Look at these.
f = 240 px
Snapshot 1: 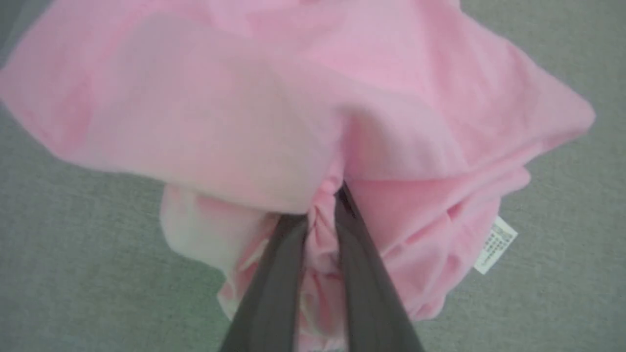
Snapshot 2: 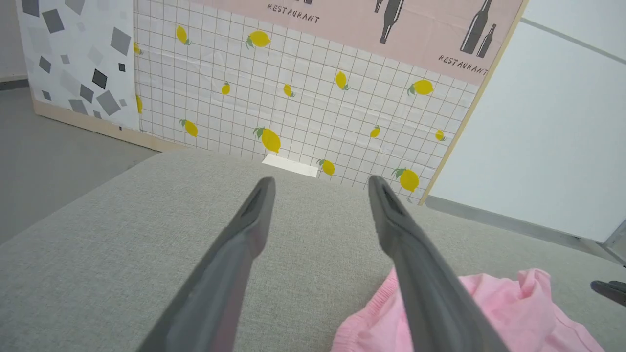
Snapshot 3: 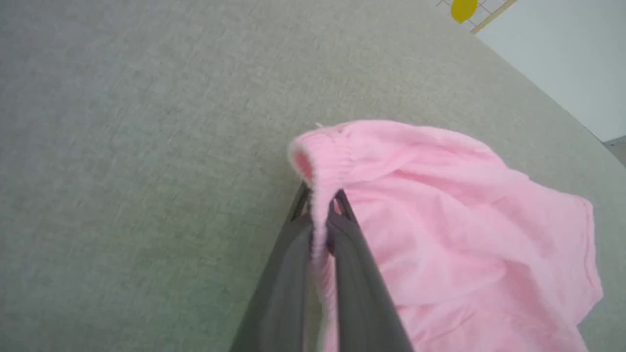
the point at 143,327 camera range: 10.1cm.
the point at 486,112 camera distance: 23.9cm.
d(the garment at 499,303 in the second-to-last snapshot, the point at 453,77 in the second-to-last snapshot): 77.0cm.
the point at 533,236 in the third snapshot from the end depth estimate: 12.1cm.
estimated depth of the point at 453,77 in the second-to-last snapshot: 79.6cm.
